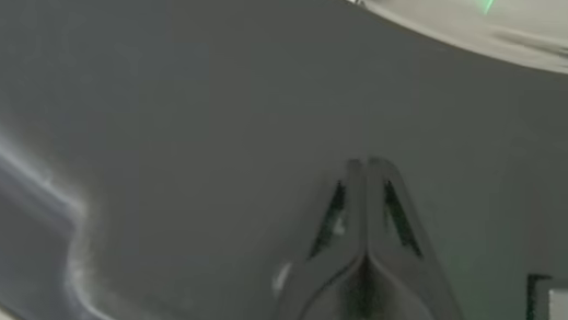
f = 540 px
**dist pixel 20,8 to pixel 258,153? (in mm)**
61

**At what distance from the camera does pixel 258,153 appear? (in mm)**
119

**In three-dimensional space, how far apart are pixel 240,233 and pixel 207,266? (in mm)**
9

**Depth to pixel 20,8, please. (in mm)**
122

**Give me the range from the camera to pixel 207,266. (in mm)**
112

